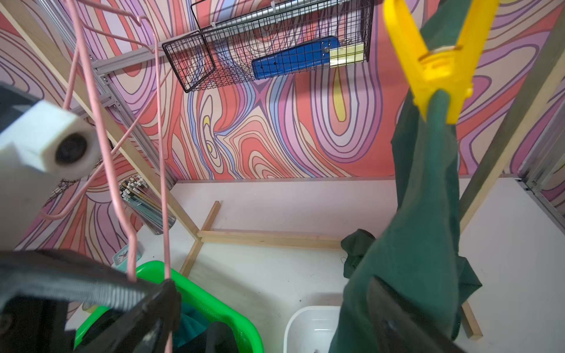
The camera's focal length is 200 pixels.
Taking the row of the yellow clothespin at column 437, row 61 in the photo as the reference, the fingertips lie below it.
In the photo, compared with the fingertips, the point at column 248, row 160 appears higher.
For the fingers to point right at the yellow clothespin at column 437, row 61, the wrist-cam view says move up.
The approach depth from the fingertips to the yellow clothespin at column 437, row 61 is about 1.7 cm.
